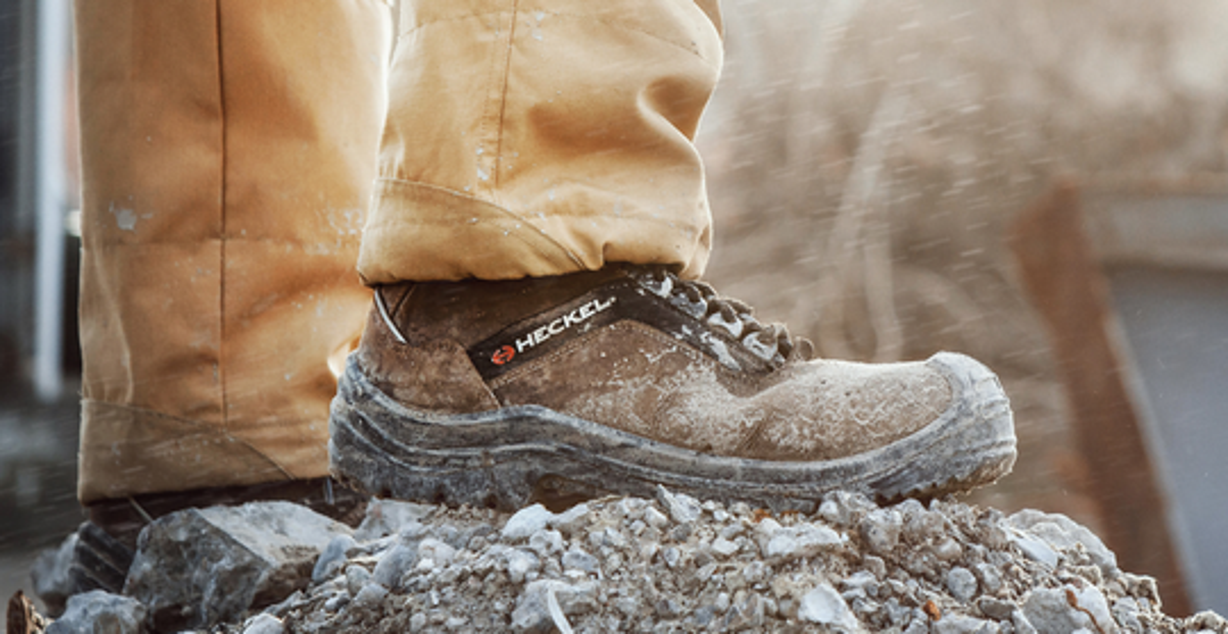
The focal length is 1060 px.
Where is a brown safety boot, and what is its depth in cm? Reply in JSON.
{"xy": [644, 403], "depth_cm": 47.7}
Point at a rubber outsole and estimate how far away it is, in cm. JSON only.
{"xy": [644, 462], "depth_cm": 47.2}
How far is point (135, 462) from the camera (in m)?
0.57
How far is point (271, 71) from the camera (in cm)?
59.3
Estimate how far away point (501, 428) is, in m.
0.48
